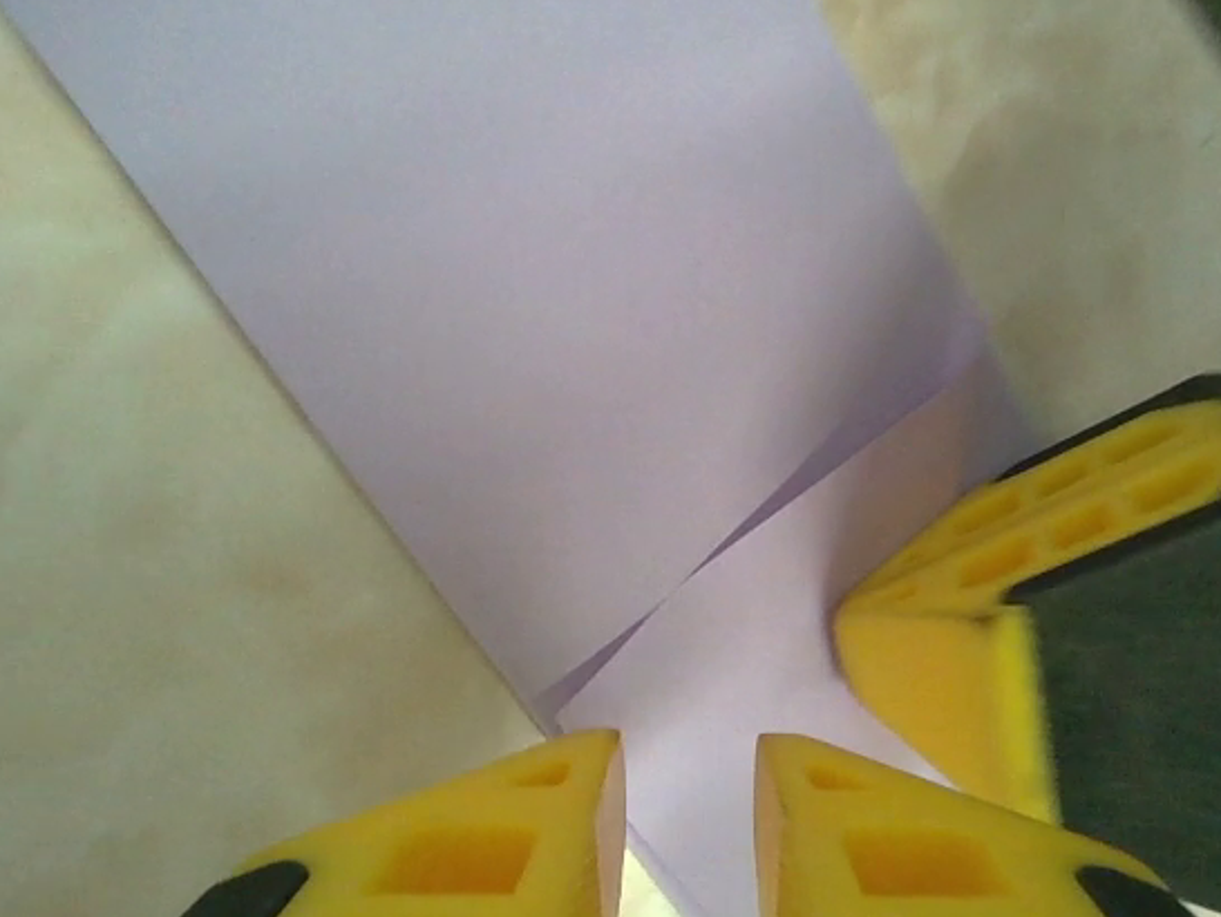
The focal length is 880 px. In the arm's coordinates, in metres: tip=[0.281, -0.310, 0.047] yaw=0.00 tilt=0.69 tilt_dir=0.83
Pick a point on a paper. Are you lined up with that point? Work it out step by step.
Paper: at (730, 660)
Spot straight below the gripper: (583, 712)
Gap right in the picture: about 0.023 m
Gap up in the picture: about 0.005 m
Picture right, in the arm's axes = (cos(yaw), sin(yaw)) = (cos(0.00), sin(0.00)) = (1.000, 0.000)
Picture up, in the arm's axes = (-sin(yaw), cos(yaw)) = (0.000, 1.000)
Move = gap right * picture right + gap up * picture up = 0.023 * (1.000, 0.000) + 0.005 * (0.000, 1.000) = (0.023, 0.005) m
New position = tip + move = (0.281, -0.310) + (0.023, 0.005) = (0.304, -0.305) m
Length of the move = sqrt(0.023^2 + 0.005^2) = 0.024 m
Lined up (within 0.02 m)? 0.024 >= 0.02, so no
